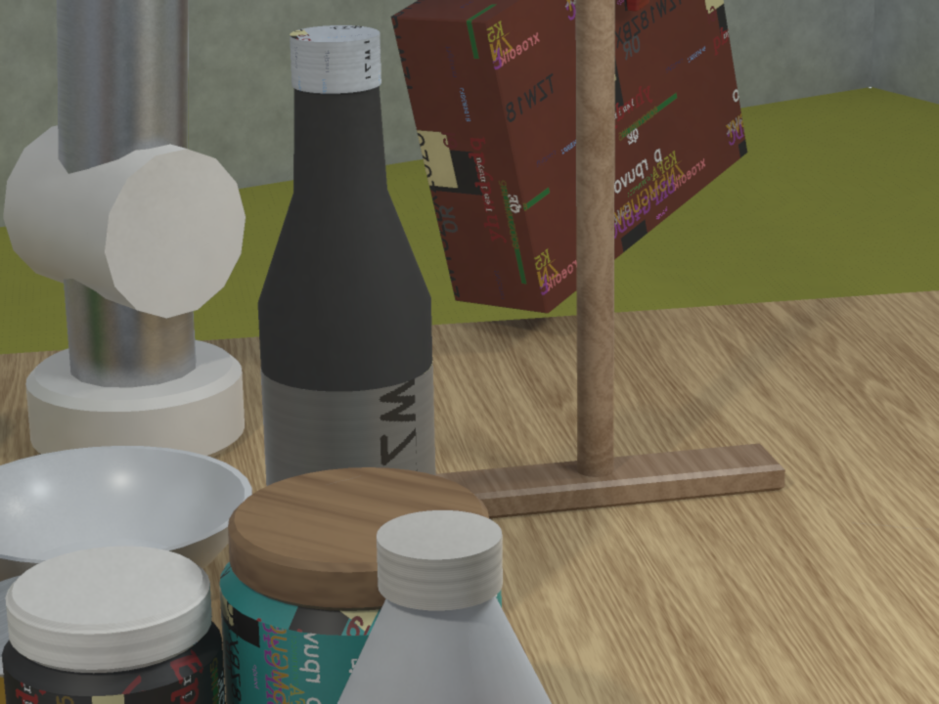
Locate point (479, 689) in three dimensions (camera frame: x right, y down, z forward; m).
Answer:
(0.002, 0.080, 0.542)

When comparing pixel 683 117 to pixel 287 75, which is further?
pixel 287 75

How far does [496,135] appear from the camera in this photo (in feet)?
3.692

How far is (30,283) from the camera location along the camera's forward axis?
13.299 ft

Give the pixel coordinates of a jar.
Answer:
[112, 631]

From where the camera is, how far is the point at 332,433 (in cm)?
77.9

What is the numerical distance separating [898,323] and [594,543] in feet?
1.092

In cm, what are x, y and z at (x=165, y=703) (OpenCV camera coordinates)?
(-8.6, 9.9, 65.0)

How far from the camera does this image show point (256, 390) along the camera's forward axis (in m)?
1.122

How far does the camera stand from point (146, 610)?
64.8 centimetres

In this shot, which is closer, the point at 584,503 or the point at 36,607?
the point at 36,607

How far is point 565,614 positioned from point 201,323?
298.5cm

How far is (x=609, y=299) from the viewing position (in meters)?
0.951

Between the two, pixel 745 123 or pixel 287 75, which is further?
pixel 745 123

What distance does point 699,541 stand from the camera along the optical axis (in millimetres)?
937

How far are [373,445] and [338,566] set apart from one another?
0.137 meters

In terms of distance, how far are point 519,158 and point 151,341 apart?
0.716 ft

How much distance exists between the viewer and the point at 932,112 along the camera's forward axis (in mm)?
5203
